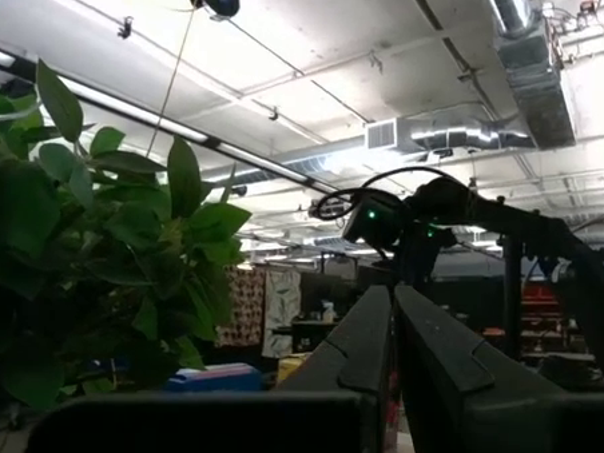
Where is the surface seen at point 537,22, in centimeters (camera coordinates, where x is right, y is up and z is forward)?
(144.9, 126.2, 250.0)

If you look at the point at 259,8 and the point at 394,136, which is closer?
the point at 259,8

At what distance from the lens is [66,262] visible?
7.68 inches

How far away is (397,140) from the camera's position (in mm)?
3499

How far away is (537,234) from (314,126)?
11.802 ft

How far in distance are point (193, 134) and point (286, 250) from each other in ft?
9.866

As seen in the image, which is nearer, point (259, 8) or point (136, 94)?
point (259, 8)

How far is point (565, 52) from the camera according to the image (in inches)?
113.68

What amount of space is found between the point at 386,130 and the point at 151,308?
3.546 meters

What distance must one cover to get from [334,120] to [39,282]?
3918 mm

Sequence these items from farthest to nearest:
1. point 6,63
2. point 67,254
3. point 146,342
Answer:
point 6,63 → point 146,342 → point 67,254

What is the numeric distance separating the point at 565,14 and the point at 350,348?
11.205 ft

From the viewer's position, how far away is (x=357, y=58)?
323.5 centimetres

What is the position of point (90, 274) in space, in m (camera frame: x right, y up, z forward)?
(-0.091, -0.021, 0.200)

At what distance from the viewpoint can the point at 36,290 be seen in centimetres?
17.9

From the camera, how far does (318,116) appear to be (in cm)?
392.7

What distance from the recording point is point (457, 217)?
0.584 m

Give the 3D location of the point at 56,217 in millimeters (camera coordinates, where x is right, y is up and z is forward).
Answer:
(-90, 3, 172)

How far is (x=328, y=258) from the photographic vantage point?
594.6 centimetres

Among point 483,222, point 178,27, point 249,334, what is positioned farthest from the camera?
point 249,334

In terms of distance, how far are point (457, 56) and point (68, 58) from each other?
286.8 cm

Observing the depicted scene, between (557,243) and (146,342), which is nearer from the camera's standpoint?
(146,342)

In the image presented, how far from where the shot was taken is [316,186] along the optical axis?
4655 mm
